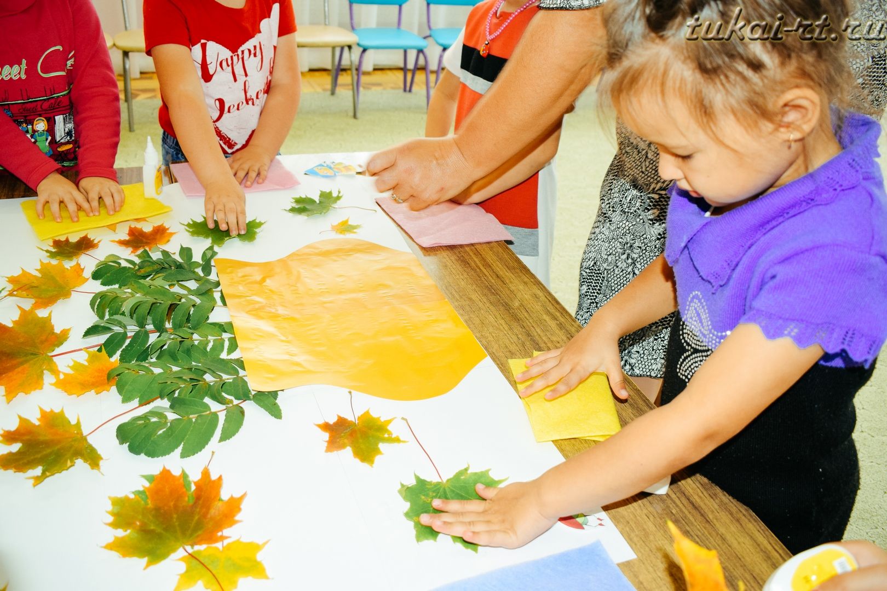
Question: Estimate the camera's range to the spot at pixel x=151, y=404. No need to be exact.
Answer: It's 83 centimeters away.

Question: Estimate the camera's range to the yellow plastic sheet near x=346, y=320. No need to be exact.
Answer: It's 93 centimeters away.

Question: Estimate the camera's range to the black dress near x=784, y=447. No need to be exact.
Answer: It's 84 centimeters away.

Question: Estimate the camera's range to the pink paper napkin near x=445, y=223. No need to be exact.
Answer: It's 110 centimeters away.

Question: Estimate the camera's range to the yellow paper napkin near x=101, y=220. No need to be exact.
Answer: It's 107 centimeters away.

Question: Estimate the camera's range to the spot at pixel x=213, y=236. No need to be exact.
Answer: It's 105 centimeters away.

